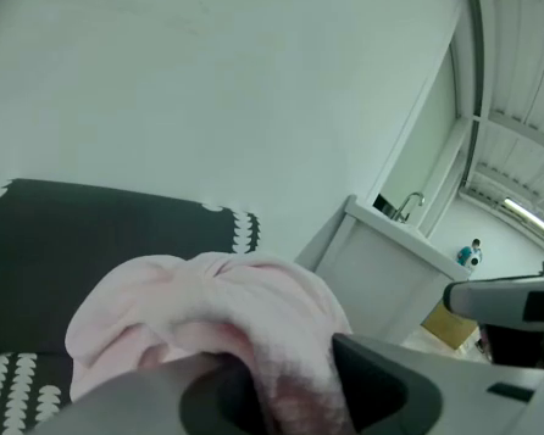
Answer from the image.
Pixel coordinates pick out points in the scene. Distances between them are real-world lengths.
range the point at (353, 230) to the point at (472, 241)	367 centimeters
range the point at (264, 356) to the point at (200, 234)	30 centimeters
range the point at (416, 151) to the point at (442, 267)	118 centimeters
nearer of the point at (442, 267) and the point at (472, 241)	the point at (442, 267)
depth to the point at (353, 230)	62 centimeters
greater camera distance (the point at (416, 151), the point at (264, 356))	the point at (416, 151)
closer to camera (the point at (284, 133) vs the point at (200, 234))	the point at (200, 234)
